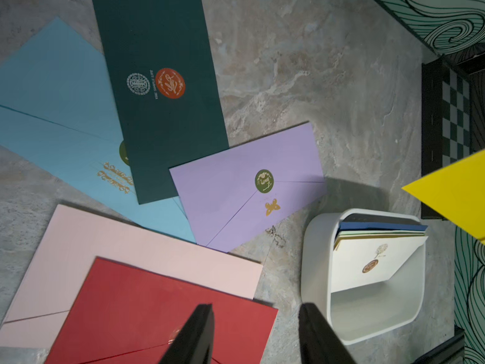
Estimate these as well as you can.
**Question:** Looking at the gripper, is the paper located at column 244, row 187 off to its left or its right?
**Answer:** left

**Question:** Looking at the gripper, is the light blue envelope located at column 41, row 105 off to its left or its right?
**Answer:** left

**Question:** Looking at the gripper, is the dark green envelope located at column 154, row 33 off to its left or its right?
**Answer:** left

**Question:** Robot, how far forward along the gripper's axis is the dark green envelope located at column 154, row 33 from your fingertips?
**Answer:** 20.7 cm

